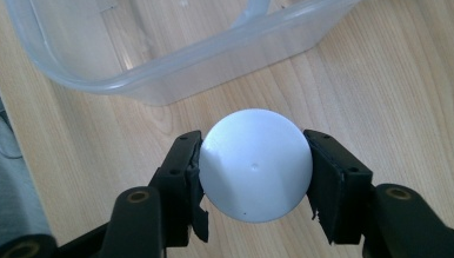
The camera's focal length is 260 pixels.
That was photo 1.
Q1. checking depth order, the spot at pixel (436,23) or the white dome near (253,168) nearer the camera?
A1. The white dome near (253,168)

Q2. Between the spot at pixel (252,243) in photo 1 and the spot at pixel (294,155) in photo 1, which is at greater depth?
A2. The spot at pixel (252,243) in photo 1

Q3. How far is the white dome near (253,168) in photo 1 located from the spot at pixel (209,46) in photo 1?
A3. 2.4 inches

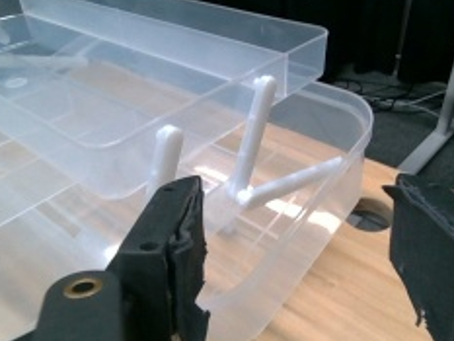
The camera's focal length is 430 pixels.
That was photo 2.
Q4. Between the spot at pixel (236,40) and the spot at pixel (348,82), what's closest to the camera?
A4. The spot at pixel (236,40)

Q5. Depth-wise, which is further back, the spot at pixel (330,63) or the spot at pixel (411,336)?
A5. The spot at pixel (330,63)

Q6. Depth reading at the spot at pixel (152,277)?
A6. 2.9 inches

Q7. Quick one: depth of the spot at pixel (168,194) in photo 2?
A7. 3.8 inches

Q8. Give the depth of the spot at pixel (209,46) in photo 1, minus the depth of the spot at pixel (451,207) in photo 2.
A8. 1.4 inches

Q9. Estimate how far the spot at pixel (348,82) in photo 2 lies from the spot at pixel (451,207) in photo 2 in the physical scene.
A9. 82.4 inches

